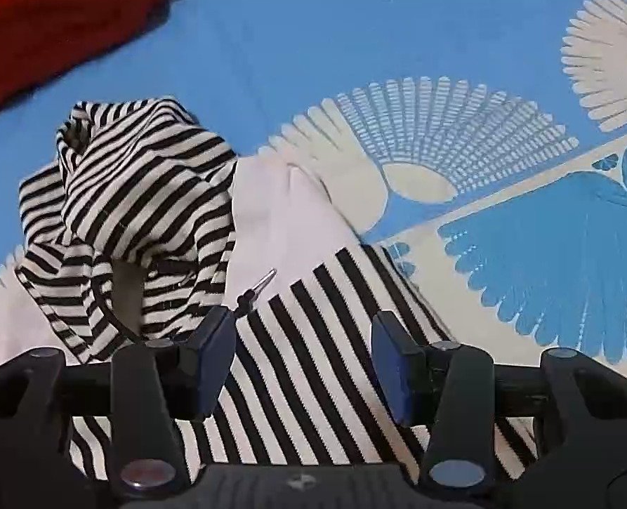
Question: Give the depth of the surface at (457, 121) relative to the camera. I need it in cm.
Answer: 38.2 centimeters.

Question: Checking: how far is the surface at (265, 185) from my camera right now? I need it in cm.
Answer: 38.7 centimeters.

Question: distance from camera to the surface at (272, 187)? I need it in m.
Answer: 0.385 meters.

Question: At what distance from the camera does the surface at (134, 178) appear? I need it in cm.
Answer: 36.7 centimeters.

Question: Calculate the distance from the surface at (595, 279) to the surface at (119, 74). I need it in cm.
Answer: 56.4 centimeters.

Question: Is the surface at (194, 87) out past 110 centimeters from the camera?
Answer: Nope.

